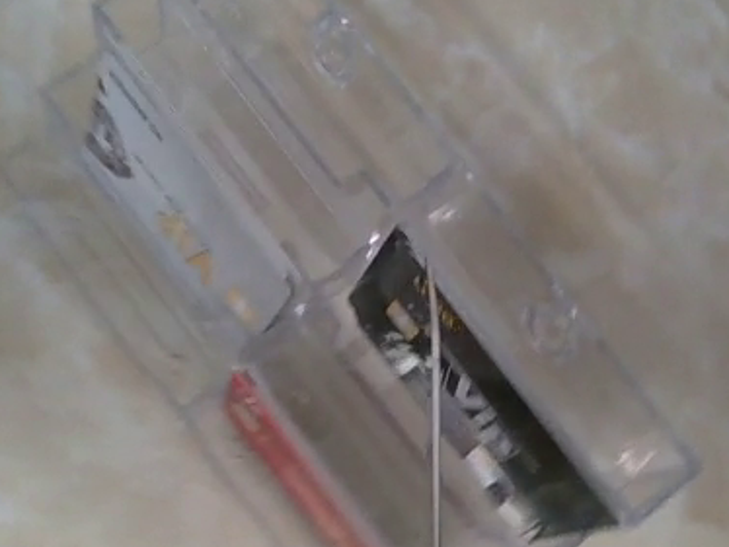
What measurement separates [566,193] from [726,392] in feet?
0.33

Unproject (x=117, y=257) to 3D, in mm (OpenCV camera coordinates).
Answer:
(-87, -5, 284)

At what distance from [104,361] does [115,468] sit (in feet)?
0.12

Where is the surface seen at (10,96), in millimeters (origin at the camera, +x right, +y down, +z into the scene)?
(-127, -63, 296)

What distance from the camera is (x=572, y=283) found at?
294mm

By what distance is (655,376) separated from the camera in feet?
0.94

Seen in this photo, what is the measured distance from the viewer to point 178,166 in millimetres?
229

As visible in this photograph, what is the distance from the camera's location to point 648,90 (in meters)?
0.32

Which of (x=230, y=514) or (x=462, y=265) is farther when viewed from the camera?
(x=230, y=514)

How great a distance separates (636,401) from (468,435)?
4.9 cm

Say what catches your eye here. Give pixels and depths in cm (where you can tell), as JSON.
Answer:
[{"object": "black credit card", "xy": [509, 413], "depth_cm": 19.0}, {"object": "clear tray", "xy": [591, 401]}]

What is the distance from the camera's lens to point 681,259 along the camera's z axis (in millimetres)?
301

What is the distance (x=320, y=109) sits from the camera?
308 millimetres

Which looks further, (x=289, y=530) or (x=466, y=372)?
(x=289, y=530)

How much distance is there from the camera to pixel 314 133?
1.006 ft

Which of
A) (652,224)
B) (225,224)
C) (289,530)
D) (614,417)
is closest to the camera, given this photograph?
(614,417)

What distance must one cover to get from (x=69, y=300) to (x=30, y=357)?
0.076ft

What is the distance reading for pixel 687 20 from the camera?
0.33m
